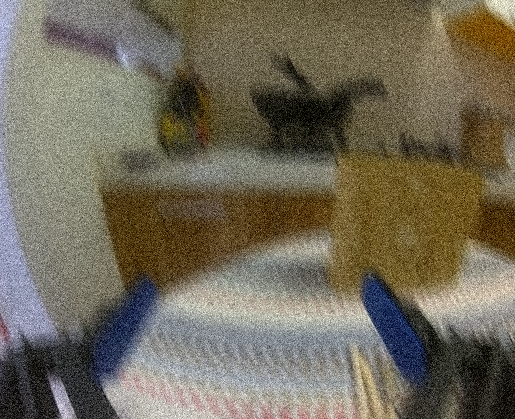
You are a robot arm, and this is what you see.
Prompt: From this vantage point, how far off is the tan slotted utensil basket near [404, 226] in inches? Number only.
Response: 9.0

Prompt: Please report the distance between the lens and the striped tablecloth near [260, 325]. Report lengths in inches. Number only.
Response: 8.9

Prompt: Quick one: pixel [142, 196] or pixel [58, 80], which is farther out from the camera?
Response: pixel [142, 196]

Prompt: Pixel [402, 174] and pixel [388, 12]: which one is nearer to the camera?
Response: pixel [402, 174]

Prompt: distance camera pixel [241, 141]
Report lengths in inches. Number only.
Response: 39.8

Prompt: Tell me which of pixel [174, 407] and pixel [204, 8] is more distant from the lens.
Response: pixel [204, 8]

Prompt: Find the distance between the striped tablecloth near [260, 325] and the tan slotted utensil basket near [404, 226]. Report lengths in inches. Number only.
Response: 6.9

